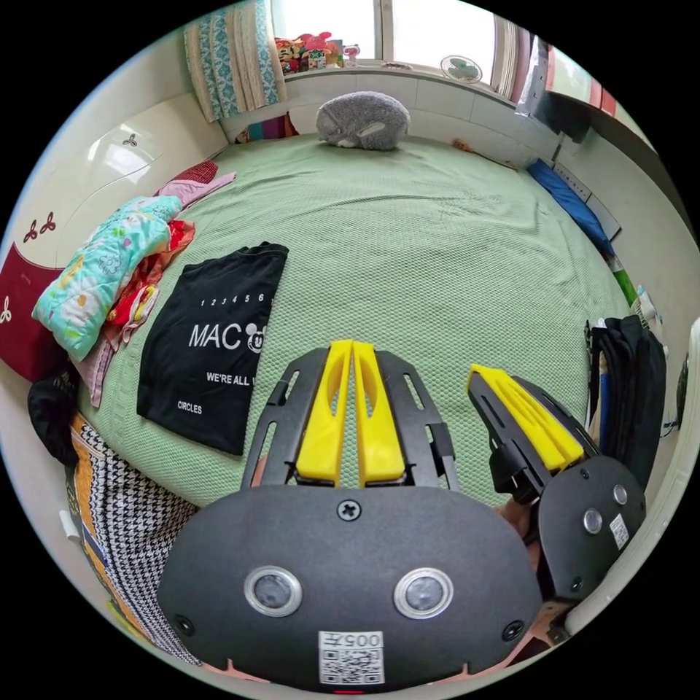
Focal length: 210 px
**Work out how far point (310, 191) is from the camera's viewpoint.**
The camera sees point (310, 191) at a depth of 49.9 cm.

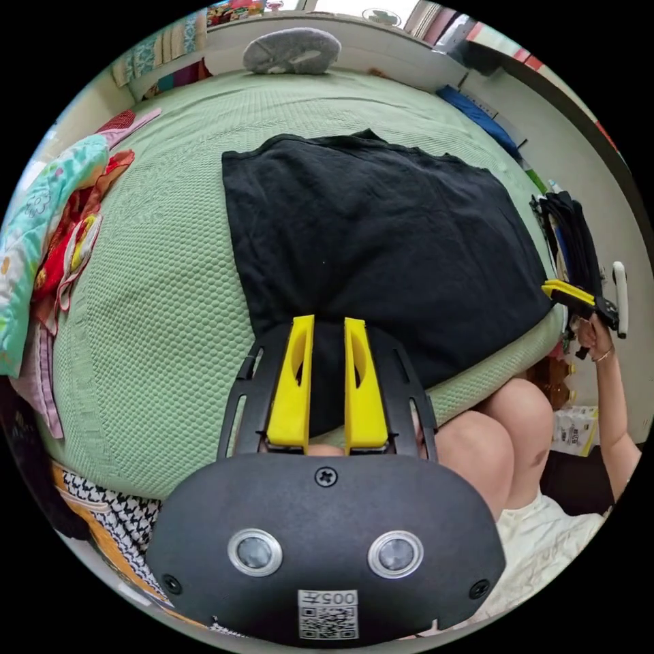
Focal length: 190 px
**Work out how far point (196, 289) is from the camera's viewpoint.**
The camera sees point (196, 289) at a depth of 15.4 cm.

